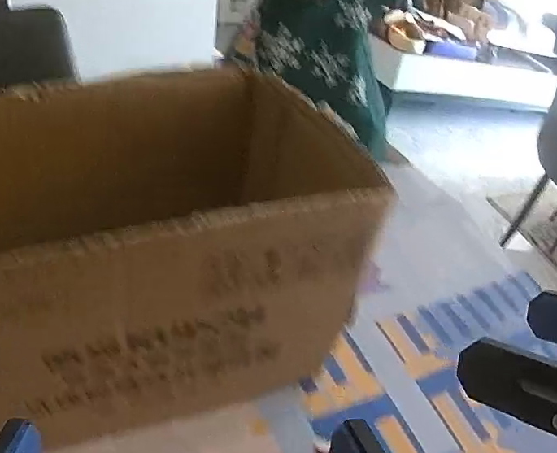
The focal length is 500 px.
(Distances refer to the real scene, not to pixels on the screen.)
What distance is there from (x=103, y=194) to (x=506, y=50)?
3143mm

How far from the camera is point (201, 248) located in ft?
0.612

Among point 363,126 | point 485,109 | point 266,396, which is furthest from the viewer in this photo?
point 485,109

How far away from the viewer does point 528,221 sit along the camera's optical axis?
198.2cm

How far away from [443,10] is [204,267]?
276.6cm

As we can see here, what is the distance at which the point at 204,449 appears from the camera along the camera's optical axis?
0.855ft

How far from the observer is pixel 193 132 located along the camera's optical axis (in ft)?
1.051

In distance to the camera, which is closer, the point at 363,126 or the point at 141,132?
the point at 141,132

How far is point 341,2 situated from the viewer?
0.402 metres

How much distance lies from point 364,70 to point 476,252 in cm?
19.7

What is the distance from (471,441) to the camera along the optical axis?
29.5cm

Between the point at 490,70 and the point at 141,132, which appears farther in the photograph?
the point at 490,70

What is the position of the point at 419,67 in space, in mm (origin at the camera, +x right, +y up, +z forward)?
(710, 785, 2306)

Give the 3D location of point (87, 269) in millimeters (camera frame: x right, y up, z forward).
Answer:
(-67, -15, 167)

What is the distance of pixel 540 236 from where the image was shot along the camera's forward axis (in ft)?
6.280

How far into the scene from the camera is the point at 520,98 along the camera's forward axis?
2781 millimetres

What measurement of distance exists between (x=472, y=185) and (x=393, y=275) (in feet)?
6.242

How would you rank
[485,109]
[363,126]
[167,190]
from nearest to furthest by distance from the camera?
1. [167,190]
2. [363,126]
3. [485,109]

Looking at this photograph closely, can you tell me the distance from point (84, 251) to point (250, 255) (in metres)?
0.068

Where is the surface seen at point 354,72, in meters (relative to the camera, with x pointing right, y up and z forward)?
(0.069, 0.133, 0.418)

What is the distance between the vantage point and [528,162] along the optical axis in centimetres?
246.1

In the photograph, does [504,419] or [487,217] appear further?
[487,217]

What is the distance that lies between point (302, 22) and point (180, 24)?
1138mm
